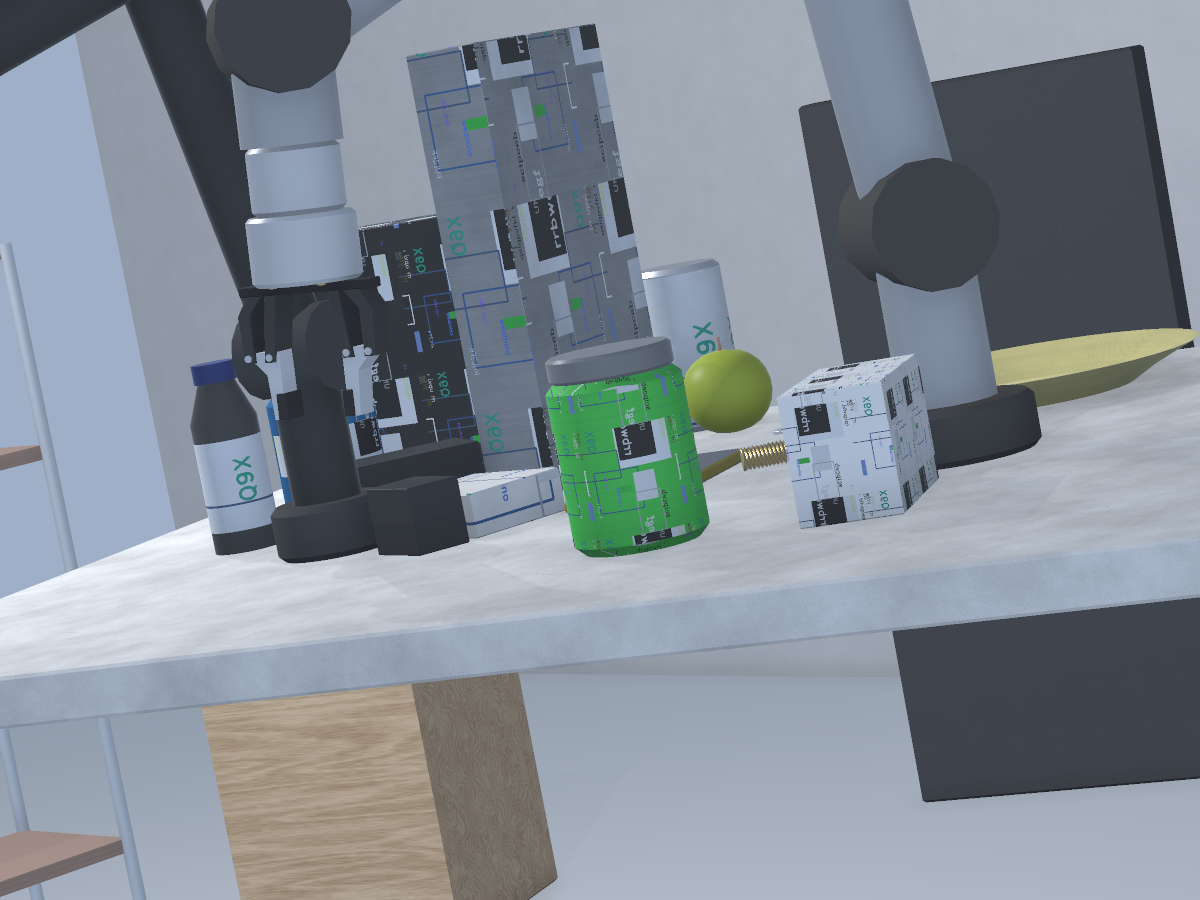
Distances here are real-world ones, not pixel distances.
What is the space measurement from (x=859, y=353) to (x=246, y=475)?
8.655 feet

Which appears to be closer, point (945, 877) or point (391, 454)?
point (391, 454)

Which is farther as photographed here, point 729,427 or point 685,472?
point 729,427

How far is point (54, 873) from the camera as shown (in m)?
3.51

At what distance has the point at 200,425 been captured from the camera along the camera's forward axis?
7.586 feet

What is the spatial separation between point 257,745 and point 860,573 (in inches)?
119.07

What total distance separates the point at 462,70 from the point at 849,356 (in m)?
2.63

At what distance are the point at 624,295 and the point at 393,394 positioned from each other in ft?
0.59

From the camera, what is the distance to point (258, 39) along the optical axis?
1.98 meters

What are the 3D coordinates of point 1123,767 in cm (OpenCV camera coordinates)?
(73.7, 44.7, 483.1)

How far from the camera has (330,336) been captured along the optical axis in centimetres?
219.5

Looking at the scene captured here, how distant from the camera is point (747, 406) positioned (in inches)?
96.73

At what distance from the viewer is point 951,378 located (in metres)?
2.09

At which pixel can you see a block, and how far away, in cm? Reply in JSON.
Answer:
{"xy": [418, 515], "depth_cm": 213.0}

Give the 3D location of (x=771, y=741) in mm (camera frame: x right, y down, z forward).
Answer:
(280, 475, 5595)

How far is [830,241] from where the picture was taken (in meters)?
4.86

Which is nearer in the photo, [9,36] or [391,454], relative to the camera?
[9,36]

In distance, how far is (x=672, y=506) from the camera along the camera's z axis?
196.0cm
